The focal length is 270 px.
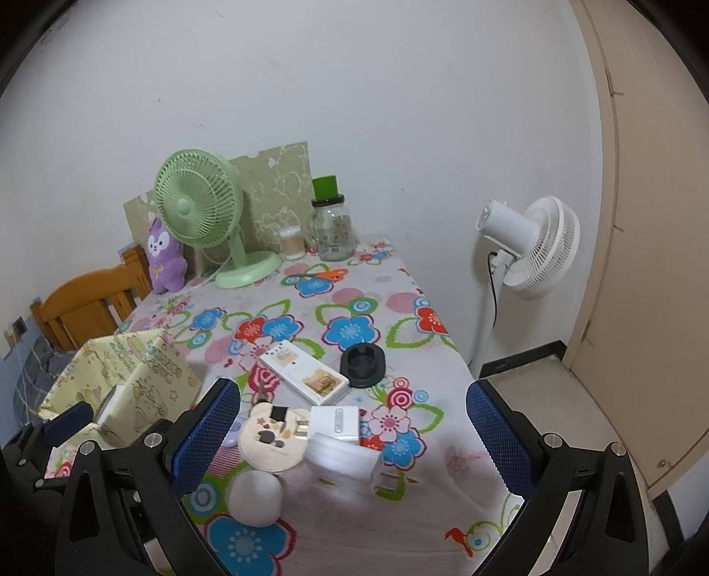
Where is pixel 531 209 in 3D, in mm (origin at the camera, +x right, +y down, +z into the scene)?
(503, -264, 612)

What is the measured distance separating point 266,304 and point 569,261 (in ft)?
2.16

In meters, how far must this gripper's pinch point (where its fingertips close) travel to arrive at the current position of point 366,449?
0.09

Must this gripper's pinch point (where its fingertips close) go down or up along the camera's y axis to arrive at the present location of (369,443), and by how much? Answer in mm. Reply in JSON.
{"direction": "down", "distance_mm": 95}

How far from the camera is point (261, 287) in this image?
1.833 feet

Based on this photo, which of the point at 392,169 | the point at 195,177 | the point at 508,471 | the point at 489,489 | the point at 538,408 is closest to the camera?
the point at 508,471

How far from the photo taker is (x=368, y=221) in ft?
2.37

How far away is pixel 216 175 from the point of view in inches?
16.51

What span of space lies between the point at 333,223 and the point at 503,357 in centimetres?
98.2

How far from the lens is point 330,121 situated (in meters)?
0.58

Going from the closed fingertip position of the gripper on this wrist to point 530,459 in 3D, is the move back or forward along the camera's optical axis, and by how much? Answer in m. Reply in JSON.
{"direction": "back", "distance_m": 0.072}

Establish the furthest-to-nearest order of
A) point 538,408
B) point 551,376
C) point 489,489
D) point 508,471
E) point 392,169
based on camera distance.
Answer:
point 551,376, point 538,408, point 392,169, point 489,489, point 508,471

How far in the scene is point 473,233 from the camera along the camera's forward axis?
76.2cm

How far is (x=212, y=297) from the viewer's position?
0.56 m

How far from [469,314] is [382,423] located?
77.0 cm

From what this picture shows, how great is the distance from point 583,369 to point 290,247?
1359 mm

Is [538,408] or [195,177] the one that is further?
[538,408]

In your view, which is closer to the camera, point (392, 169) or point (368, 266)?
point (368, 266)

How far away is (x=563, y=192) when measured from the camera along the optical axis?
2.292ft

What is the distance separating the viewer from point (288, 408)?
0.27 m

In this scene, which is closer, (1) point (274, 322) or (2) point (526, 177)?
(1) point (274, 322)

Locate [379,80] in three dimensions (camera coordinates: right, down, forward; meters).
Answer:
(0.069, -0.570, 0.525)

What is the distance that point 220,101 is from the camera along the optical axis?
50.2 centimetres

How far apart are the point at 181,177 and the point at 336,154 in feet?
1.27

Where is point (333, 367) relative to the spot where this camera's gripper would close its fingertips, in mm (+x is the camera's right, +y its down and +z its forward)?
(-24, 42, 199)

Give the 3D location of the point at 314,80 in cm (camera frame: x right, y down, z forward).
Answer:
(-9.6, -55.9, 51.2)

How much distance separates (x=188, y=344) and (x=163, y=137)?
59.4cm
